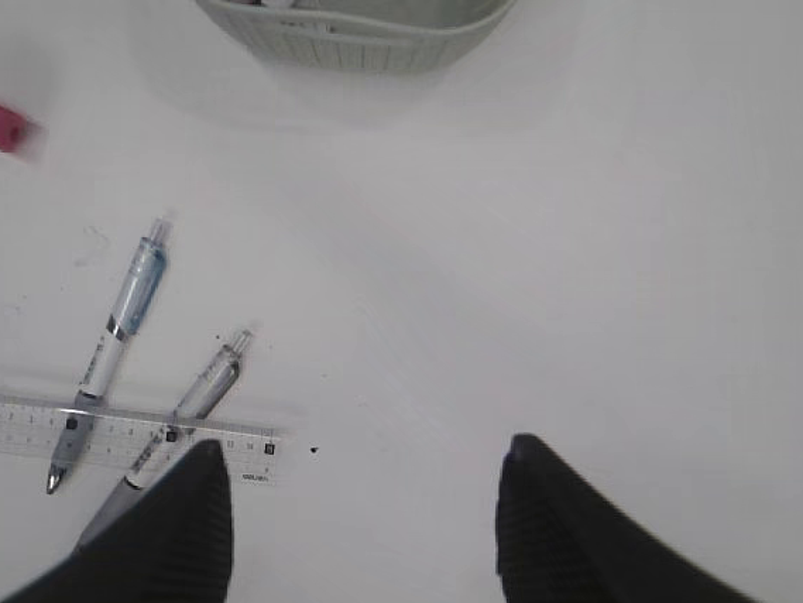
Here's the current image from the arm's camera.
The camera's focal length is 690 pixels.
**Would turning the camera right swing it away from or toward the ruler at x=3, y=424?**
away from

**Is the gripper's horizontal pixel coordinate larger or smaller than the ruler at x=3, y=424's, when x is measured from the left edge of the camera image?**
larger

